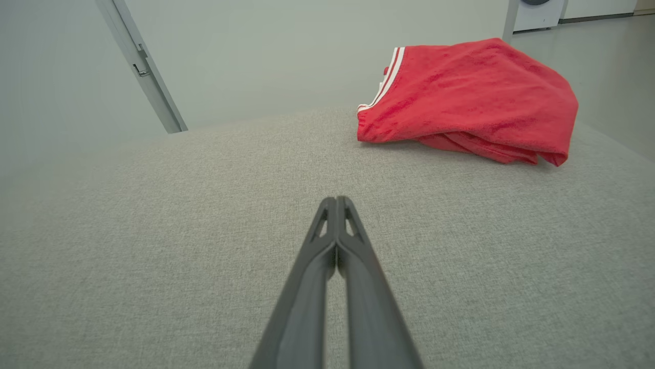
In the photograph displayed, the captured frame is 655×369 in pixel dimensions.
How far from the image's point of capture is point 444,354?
14.4 centimetres

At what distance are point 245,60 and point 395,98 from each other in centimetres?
52.2

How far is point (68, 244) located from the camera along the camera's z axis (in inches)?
9.53

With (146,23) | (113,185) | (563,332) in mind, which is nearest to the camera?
(563,332)

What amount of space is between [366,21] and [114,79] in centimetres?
68.4

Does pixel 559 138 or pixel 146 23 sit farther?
pixel 146 23

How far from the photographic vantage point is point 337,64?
66.7 centimetres

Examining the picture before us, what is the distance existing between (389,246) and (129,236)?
23.9 cm

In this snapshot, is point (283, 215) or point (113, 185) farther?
point (113, 185)

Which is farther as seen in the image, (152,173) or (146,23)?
(146,23)

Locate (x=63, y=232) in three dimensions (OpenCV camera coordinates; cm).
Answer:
(-28.0, 5.2, 25.8)

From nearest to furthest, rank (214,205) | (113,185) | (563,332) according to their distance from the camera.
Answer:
(563,332)
(214,205)
(113,185)

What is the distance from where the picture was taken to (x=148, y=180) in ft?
0.99

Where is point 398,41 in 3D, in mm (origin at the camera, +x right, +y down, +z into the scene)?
(185, -360, 632)

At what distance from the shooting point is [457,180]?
0.767ft

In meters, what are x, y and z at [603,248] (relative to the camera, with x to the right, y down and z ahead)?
(0.195, 0.045, 0.167)

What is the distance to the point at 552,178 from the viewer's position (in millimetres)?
221

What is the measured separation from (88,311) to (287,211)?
17.4 centimetres

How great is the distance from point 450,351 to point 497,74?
0.864 feet

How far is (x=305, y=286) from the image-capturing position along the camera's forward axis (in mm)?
65

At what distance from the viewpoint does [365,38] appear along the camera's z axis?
629mm

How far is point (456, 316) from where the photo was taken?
0.15 metres

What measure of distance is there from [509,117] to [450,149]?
0.06 meters
